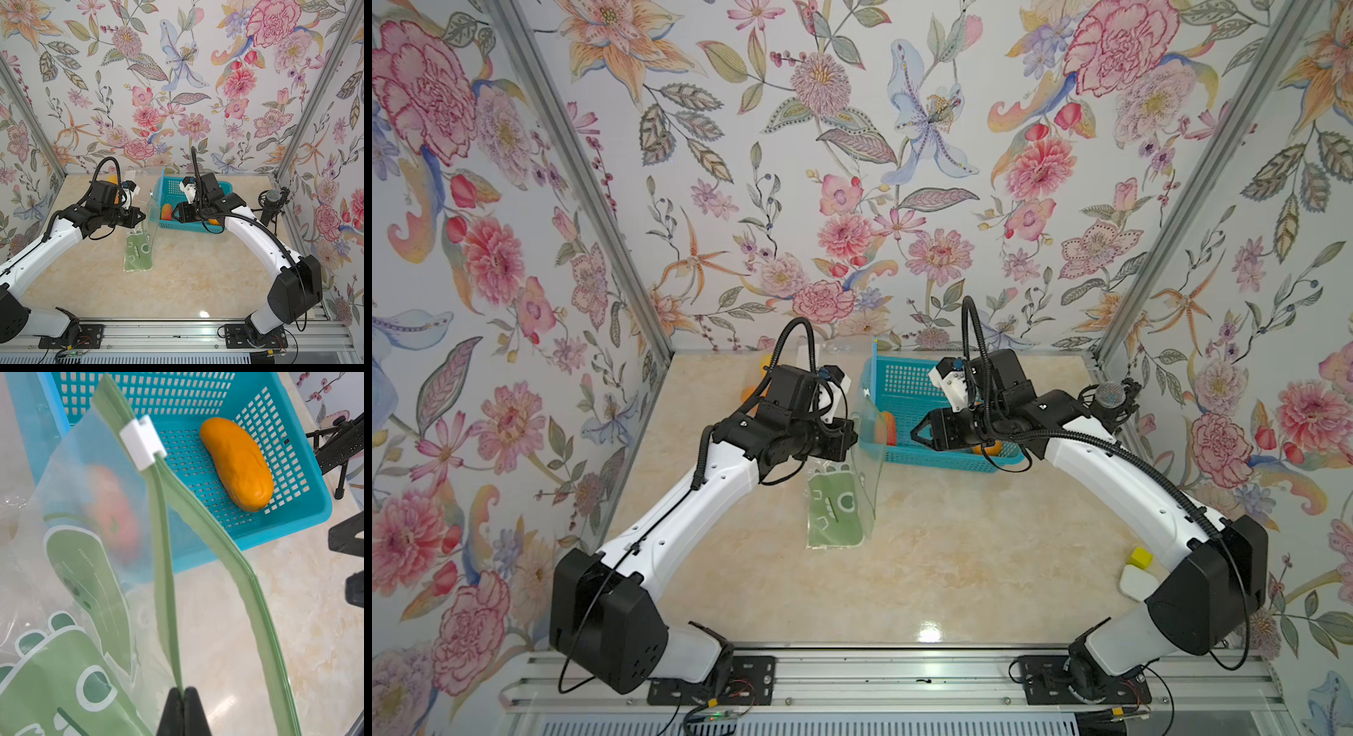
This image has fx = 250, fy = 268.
(1) What depth would a depth sensor at the camera report for the surface at x=302, y=711? Use a full sentence.
Solution: Along the camera's viewing axis, the surface at x=302, y=711 is 36.5 centimeters out.
(2) What depth would a depth sensor at the camera report for the surface at x=251, y=472? Use a full sentence.
Solution: Along the camera's viewing axis, the surface at x=251, y=472 is 36.1 centimeters out.
(3) What depth would a depth sensor at the camera report for the surface at x=336, y=673? Use a full sentence.
Solution: Along the camera's viewing axis, the surface at x=336, y=673 is 41.0 centimeters out.
(4) What depth would a depth sensor at the camera report for the surface at x=265, y=444? Use a full sentence.
Solution: Along the camera's viewing axis, the surface at x=265, y=444 is 40.1 centimeters out.
(5) What depth would a depth sensor at the camera report for the surface at x=272, y=478? Use a full sentence.
Solution: Along the camera's viewing axis, the surface at x=272, y=478 is 40.1 centimeters out.
(6) What depth would a depth sensor at the camera report for the surface at x=4, y=439? Use a full sentence.
Solution: Along the camera's viewing axis, the surface at x=4, y=439 is 30.0 centimeters out.
